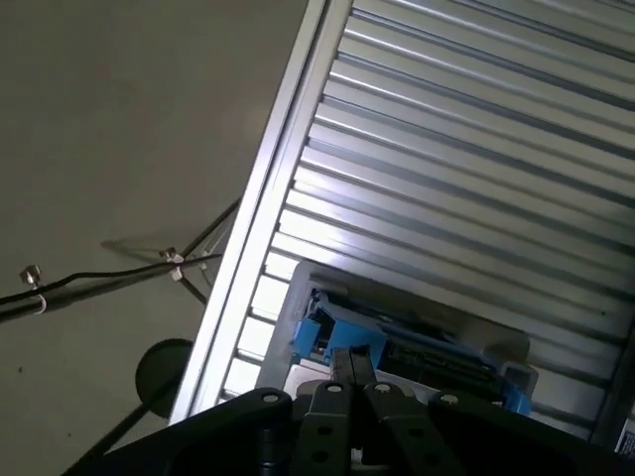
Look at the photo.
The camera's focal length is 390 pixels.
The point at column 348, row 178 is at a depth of 0.34 m.
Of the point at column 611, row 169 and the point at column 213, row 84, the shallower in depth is the point at column 611, row 169.
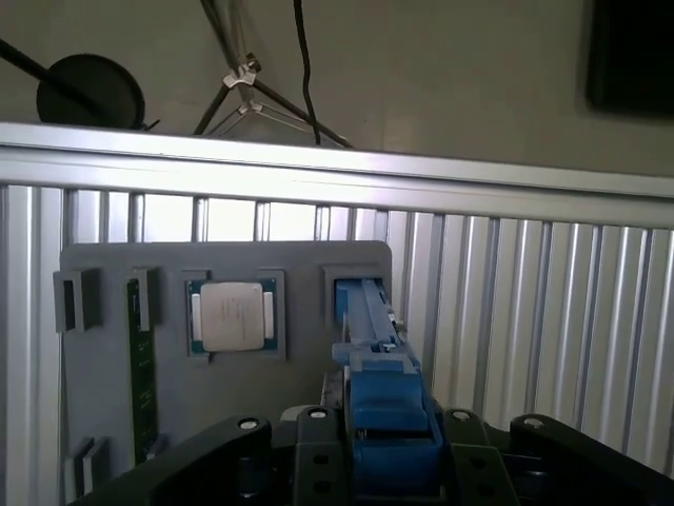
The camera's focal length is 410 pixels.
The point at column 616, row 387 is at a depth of 0.31 m.
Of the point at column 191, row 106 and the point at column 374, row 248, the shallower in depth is the point at column 374, row 248.
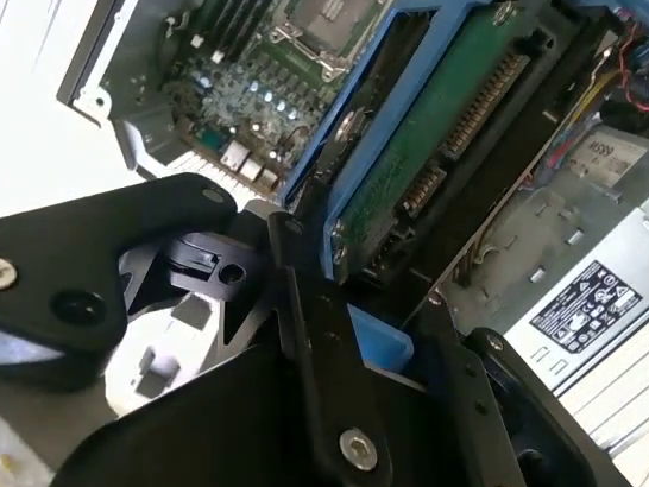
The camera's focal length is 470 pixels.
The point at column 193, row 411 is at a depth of 0.07 m.
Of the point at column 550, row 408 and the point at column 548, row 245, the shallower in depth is the point at column 550, row 408.
